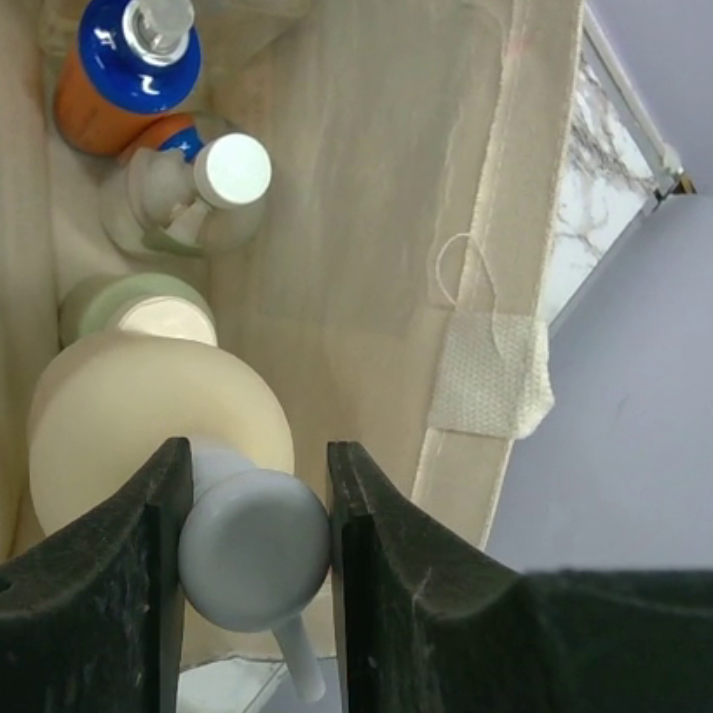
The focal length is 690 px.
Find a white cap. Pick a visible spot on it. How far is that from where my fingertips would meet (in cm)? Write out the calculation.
Where the fingertips would meet: at (263, 448), depth ≈ 14.9 cm
White cap: at (234, 164), depth ≈ 29.6 cm
Forward = object depth - fingertip depth = 29.6 - 14.9 = 14.7 cm
Right of the fingertips ≈ -1.9 cm
Down from the fingertips ≈ -10.4 cm
Straight-line distance = sqrt(forward^2 + right^2 + down^2) = sqrt(14.7^2 + (-1.9)^2 + (-10.4)^2) = 18.1 cm
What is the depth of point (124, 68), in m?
0.297
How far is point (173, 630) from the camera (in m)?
0.118
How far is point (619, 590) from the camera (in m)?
0.034
